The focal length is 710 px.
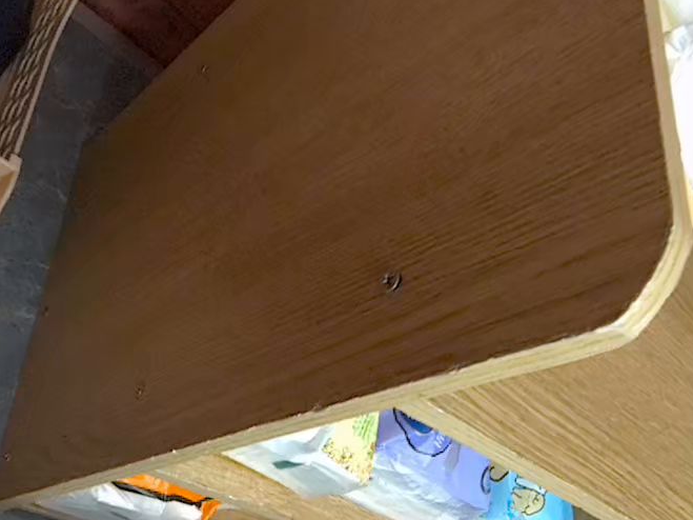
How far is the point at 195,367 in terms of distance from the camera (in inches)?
11.50

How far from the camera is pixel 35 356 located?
17.18 inches

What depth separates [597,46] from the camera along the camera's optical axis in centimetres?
21.4

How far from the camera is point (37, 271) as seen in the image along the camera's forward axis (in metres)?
0.478

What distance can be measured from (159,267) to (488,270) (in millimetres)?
203

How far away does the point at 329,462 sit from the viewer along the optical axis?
0.326 m

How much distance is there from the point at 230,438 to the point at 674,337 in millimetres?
265

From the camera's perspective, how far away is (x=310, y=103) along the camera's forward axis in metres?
0.315

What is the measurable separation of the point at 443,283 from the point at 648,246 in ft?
0.188

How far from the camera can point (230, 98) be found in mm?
375

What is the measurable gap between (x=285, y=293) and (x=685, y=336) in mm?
259

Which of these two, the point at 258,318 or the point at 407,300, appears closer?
the point at 407,300

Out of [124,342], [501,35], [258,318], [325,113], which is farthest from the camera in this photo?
[124,342]

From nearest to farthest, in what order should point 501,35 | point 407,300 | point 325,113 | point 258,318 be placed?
point 407,300
point 501,35
point 258,318
point 325,113

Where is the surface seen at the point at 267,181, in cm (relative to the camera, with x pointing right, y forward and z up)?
(-3.6, 31.3, 3.1)

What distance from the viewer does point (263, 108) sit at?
345 mm

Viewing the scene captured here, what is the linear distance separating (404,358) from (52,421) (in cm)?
25.4

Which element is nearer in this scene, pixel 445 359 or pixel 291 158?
pixel 445 359

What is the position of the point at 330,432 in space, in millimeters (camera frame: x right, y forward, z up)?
(-8, 318, -74)

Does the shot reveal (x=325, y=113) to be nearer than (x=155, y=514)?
Yes

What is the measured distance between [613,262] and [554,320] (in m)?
0.018

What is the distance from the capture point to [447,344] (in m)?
0.203

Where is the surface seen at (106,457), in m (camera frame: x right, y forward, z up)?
(-0.113, 0.314, -0.087)
